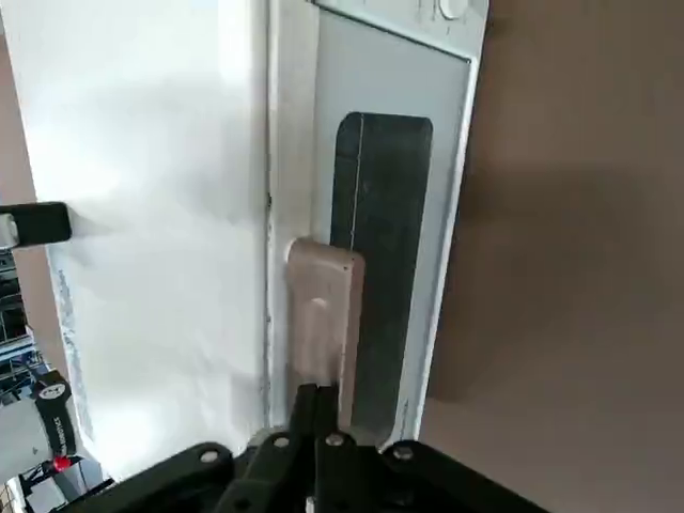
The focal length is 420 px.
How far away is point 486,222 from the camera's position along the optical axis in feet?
0.911

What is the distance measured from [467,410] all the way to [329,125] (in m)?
0.256

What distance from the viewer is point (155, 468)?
0.099m

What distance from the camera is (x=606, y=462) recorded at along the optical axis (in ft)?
0.870

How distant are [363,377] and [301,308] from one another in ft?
0.330

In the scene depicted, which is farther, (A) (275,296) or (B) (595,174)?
(B) (595,174)

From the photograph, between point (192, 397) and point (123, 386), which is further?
point (123, 386)

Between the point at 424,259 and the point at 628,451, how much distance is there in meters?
0.174

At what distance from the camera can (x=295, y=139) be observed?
14.3 cm

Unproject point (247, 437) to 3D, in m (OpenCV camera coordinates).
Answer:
(-0.040, 0.075, 0.173)

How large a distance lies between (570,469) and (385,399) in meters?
0.140

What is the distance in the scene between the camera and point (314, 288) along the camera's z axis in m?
0.148

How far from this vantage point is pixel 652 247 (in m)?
0.225

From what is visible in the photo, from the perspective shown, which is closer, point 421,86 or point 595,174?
point 421,86

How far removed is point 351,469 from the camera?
9.3 cm

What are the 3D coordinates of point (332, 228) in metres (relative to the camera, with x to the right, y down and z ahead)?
(-0.004, -0.013, 0.178)

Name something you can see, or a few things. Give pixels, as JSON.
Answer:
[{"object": "glass", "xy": [383, 257]}]

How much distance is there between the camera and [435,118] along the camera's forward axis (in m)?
0.221
